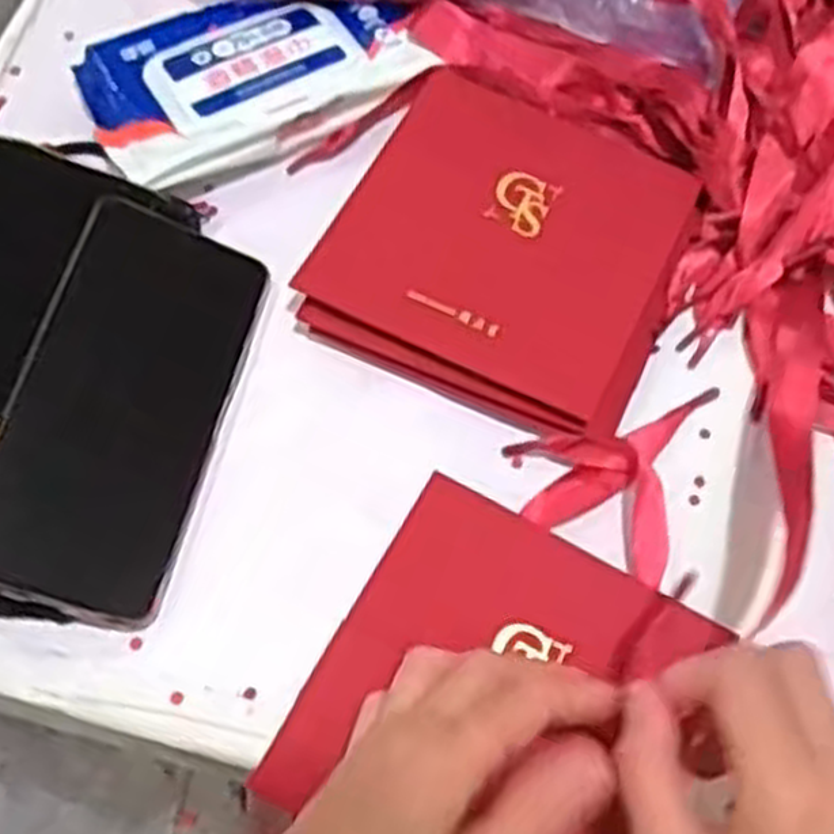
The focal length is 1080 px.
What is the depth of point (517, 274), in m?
0.474
